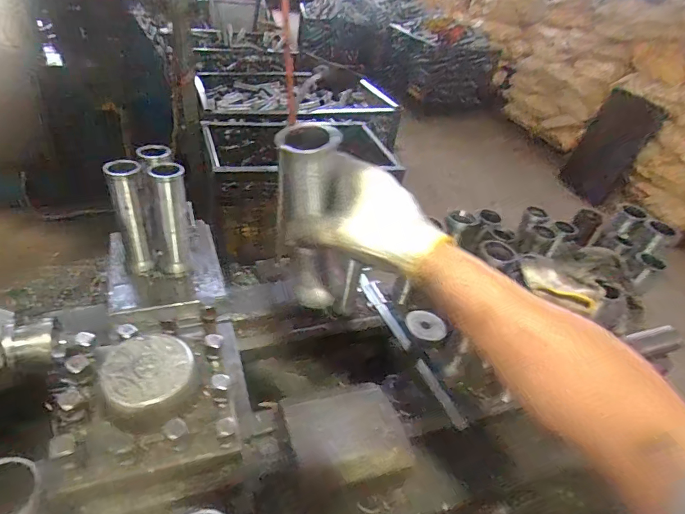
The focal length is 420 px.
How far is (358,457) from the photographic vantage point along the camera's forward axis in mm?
480

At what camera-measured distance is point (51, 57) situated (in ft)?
6.598

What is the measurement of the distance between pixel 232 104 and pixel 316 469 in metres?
2.065

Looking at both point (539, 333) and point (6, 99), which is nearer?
point (539, 333)

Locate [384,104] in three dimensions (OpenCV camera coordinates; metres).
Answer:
(0.224, -0.830, 2.307)

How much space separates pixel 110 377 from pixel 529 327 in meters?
0.357

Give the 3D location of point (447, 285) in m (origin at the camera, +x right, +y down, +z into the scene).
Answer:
(0.083, 0.023, 0.346)

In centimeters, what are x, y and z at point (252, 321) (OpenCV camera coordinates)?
(-16.4, 11.7, 74.9)

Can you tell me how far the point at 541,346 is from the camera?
325 mm

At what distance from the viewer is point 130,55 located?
6.660 feet

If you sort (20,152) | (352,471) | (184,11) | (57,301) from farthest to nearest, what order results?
1. (20,152)
2. (184,11)
3. (57,301)
4. (352,471)

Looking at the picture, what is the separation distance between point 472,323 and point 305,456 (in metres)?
0.252

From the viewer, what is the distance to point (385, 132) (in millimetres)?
2316

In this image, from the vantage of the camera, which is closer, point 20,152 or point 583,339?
point 583,339

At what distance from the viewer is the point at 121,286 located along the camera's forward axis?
66.0 centimetres

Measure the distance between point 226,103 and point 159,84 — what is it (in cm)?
34.2

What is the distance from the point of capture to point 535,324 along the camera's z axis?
33.3 cm

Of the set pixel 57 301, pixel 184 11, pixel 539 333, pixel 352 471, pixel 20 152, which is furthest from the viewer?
pixel 20 152

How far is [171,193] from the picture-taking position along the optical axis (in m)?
0.627

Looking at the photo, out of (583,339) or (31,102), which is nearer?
(583,339)

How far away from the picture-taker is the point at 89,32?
1990mm

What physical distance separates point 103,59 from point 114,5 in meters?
0.268

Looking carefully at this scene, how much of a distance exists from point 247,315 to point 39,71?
211.0cm
